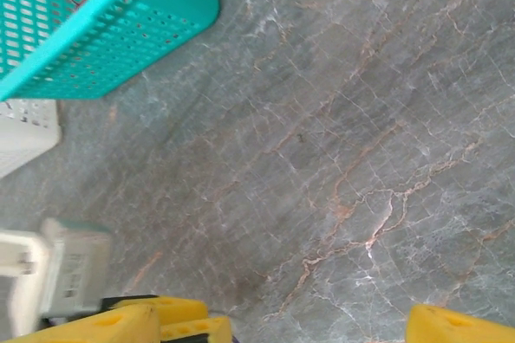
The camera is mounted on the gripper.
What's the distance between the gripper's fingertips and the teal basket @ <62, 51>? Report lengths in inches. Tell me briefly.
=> About 9.7 inches from the teal basket @ <62, 51>.
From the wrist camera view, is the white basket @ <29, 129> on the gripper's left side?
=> Yes.
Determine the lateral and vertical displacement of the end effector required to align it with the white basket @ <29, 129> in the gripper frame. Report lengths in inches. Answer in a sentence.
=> Move the gripper 11.2 inches to the left and 1.2 inches down.
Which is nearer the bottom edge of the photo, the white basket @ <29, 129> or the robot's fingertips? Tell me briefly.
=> The robot's fingertips are closer to the bottom edge than the white basket @ <29, 129>.
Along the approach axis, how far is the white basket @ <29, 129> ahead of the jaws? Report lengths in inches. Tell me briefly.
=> About 12.0 inches.
